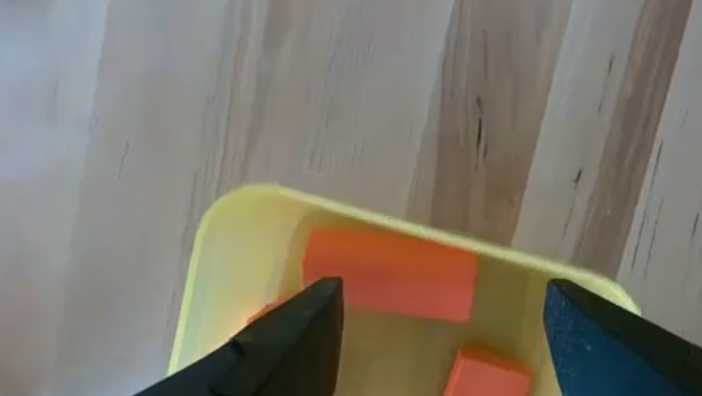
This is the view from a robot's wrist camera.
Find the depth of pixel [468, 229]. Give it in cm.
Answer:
~19.8 cm
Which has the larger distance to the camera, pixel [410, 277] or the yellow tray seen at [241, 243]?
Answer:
the yellow tray seen at [241, 243]
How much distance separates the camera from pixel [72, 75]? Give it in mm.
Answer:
~219 mm
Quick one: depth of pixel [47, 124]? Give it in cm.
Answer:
~22.3 cm
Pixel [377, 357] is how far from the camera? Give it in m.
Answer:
~0.207 m
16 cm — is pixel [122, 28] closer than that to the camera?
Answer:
no
